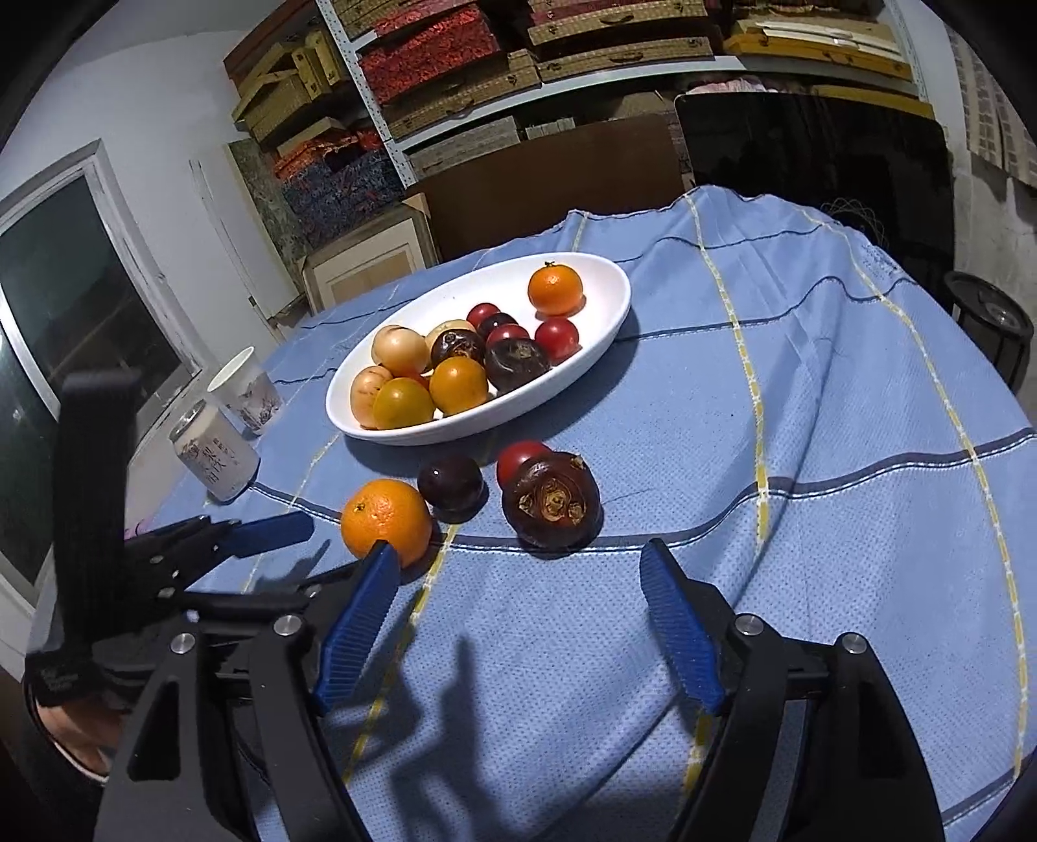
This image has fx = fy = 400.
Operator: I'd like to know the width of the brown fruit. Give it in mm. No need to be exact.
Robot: 42 mm
